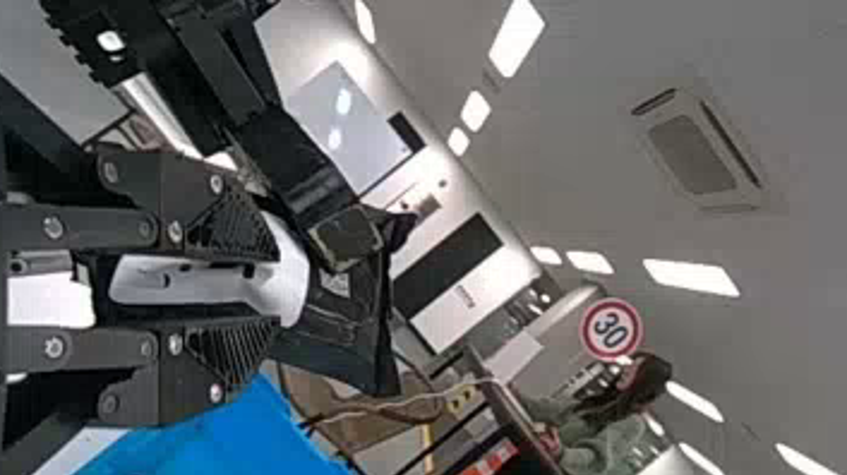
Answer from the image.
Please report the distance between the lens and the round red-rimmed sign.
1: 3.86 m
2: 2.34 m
1
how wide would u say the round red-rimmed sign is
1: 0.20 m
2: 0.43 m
2
